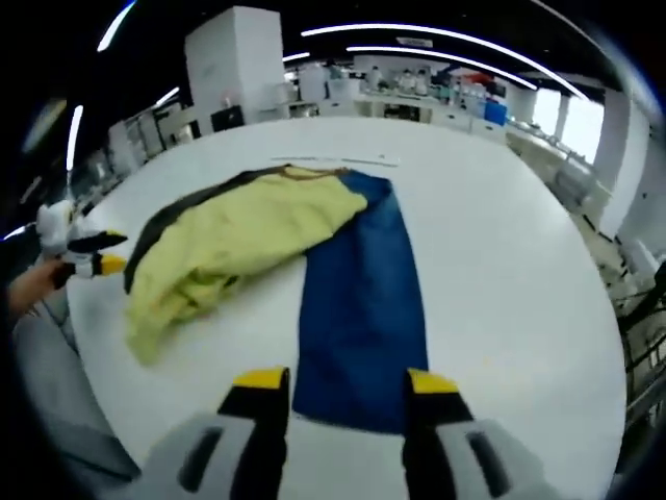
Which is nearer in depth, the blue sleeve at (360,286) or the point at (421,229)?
The blue sleeve at (360,286).

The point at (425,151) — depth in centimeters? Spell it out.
Forty-six centimetres.

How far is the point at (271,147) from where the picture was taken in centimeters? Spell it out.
Fifty-four centimetres.

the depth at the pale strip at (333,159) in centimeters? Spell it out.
Forty-two centimetres.

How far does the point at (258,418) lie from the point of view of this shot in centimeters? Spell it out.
Six centimetres.

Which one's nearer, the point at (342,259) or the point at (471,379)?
The point at (471,379).

